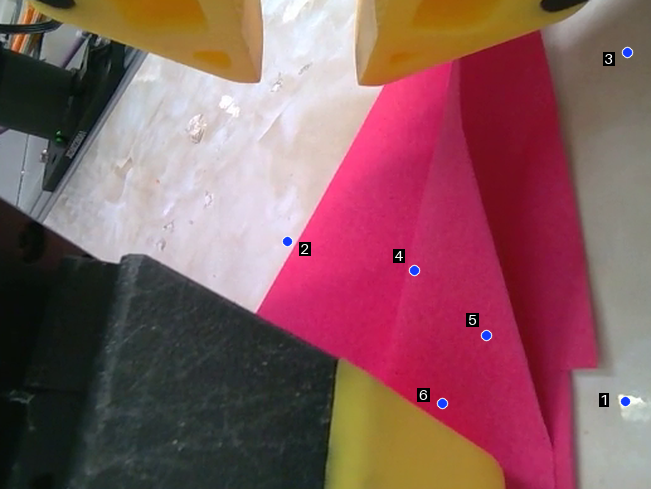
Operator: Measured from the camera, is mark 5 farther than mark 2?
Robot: no
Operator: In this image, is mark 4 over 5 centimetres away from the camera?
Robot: yes
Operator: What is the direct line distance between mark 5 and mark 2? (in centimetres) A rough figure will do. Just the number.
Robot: 7
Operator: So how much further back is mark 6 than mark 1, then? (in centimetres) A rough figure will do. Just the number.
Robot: 2
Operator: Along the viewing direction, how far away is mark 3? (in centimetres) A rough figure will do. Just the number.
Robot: 9
